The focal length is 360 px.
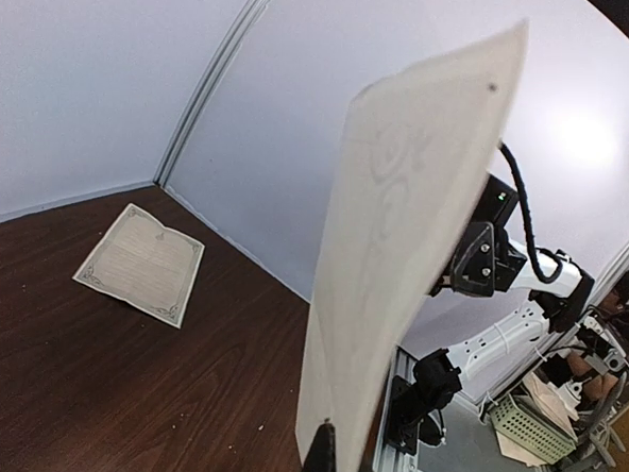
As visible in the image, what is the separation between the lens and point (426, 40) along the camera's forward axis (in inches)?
25.45

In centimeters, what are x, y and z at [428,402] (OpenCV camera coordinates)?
(19.4, 28.4, 54.5)

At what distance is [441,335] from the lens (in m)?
0.793

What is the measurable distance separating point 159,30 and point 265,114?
0.306 m

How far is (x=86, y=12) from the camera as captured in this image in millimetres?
391

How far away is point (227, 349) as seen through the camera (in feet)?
1.748

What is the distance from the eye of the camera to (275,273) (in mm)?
860

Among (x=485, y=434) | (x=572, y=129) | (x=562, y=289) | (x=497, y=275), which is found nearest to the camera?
(x=497, y=275)

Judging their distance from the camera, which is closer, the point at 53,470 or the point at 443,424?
the point at 53,470

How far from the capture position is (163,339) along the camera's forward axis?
1.553 ft

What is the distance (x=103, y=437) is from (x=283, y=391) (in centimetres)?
28.6

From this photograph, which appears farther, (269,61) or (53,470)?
(269,61)

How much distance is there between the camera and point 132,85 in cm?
58.7

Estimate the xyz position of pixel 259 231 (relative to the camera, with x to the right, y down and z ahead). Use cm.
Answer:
(-13.0, -1.2, 84.4)

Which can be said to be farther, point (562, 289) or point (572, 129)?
point (572, 129)

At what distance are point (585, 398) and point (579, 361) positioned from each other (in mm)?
164

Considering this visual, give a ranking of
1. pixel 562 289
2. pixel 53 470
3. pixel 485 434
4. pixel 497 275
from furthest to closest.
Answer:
pixel 485 434, pixel 562 289, pixel 497 275, pixel 53 470

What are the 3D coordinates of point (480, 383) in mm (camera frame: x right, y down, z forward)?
(411, 364, 770)

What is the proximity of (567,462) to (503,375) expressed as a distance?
1428 millimetres

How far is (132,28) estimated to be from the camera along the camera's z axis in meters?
0.493

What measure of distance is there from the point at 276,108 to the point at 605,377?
1507mm

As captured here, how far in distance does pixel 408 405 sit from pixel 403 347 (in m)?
0.253

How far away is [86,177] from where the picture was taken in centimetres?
61.6
